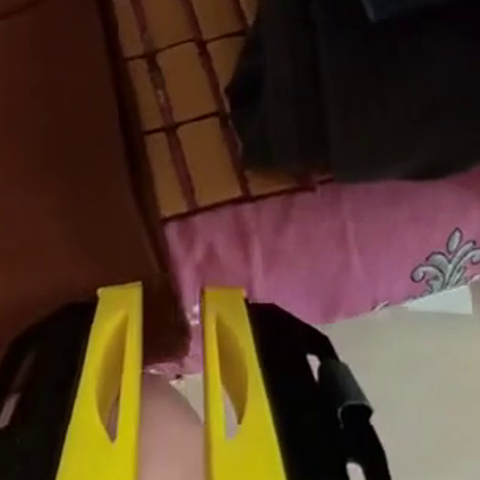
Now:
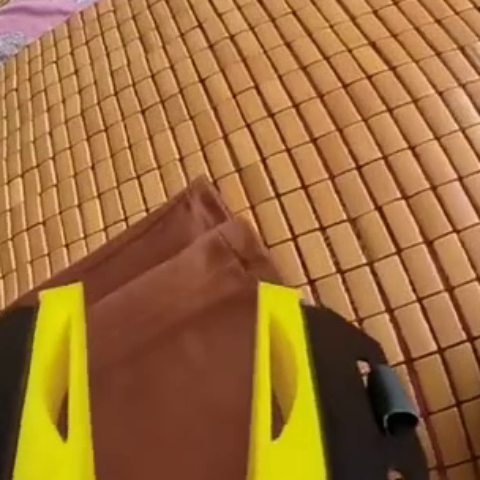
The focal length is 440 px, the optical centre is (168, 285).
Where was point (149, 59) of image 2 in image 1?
out of view
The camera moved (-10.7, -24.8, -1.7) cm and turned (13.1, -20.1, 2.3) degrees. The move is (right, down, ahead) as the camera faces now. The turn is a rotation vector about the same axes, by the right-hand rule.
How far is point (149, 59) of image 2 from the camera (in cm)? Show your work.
Same point in image 1: out of view, so can't triangulate
Depth ~ 37.7 cm
